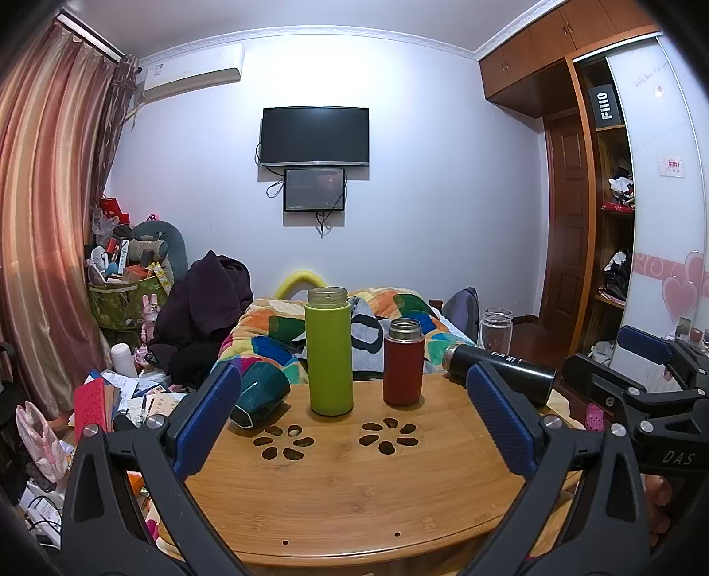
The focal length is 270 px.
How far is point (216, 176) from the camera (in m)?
1.610
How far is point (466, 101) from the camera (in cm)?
173.8
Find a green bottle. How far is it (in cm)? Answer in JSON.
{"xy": [328, 317], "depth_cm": 34.0}
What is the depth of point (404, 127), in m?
1.731
